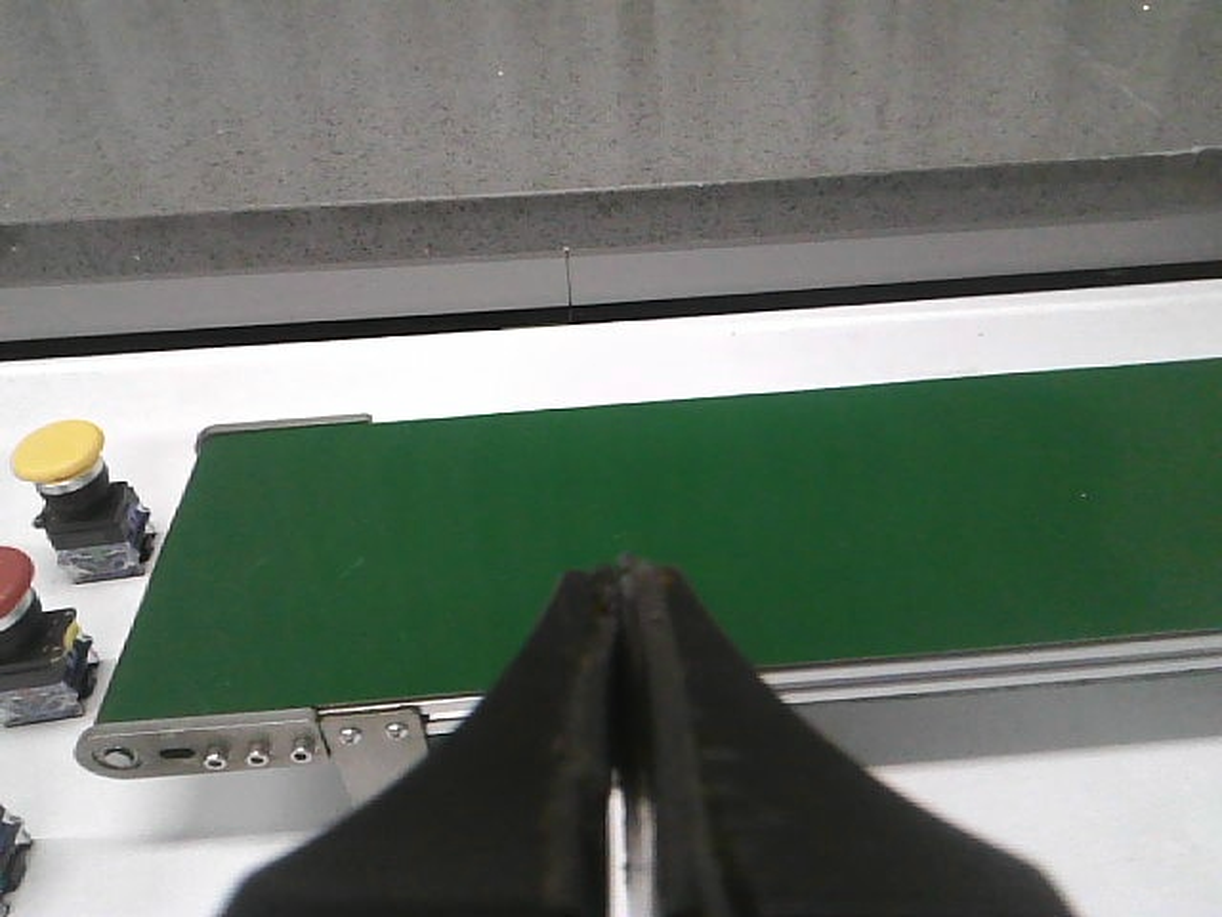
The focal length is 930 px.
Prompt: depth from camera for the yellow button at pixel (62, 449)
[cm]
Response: 41.6 centimetres

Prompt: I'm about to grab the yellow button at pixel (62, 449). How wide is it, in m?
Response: 0.037 metres

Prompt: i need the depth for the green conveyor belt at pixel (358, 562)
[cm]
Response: 36.9 centimetres

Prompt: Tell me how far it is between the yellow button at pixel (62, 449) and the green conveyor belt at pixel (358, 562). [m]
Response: 0.156 metres

